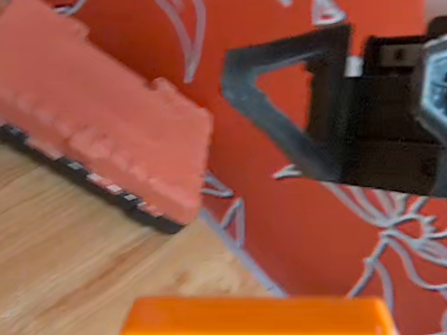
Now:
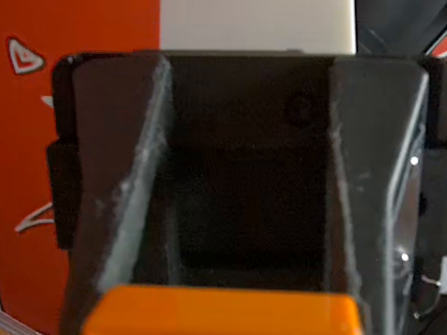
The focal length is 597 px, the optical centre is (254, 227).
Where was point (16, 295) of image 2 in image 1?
[258, 237]
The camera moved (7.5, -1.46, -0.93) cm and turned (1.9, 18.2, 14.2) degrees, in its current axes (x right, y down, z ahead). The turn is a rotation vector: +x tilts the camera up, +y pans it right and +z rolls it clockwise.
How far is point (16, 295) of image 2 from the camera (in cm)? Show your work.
Match in image 1: (258, 237)
Lens distortion: small
Without the rotation = (258, 237) rotated by (-1.9, -18.2, -14.2) degrees = (69, 281)
Shift in x = 69 - 16 = 53 px
Pixels from centre = 69 - 254 = -185 px
Depth = (focal length * move right - pixels from centre * move ahead) / shift = (597 * 7.5 - (-185) * (-0.93)) / 53 = (4477.5 - 172.05) / 53 = 4305.45 / 53 = 81.2 cm
